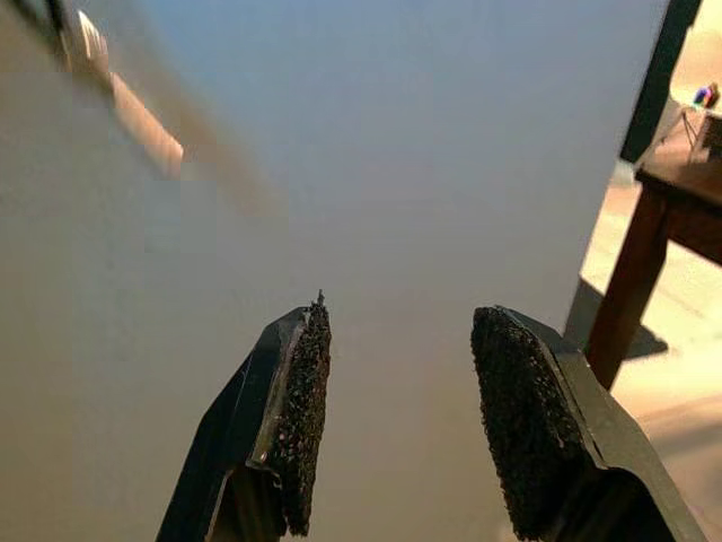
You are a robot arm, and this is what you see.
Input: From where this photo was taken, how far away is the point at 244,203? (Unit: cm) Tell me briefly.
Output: Relative to the camera, the point at 244,203 sits at a depth of 23.6 cm.
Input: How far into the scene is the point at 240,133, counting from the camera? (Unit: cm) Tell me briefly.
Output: The point at 240,133 sits 21.8 cm from the camera.
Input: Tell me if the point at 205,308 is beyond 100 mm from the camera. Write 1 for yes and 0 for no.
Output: 1
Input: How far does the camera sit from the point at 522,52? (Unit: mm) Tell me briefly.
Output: Along the camera's viewing axis, the point at 522,52 is 242 mm out.
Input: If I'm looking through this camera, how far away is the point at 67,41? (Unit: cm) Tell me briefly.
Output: In this image, the depth of the point at 67,41 is roughly 17.8 cm.
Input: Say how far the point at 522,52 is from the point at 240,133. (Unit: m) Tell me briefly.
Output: distance from the point at 522,52 to the point at 240,133 is roughly 0.154 m
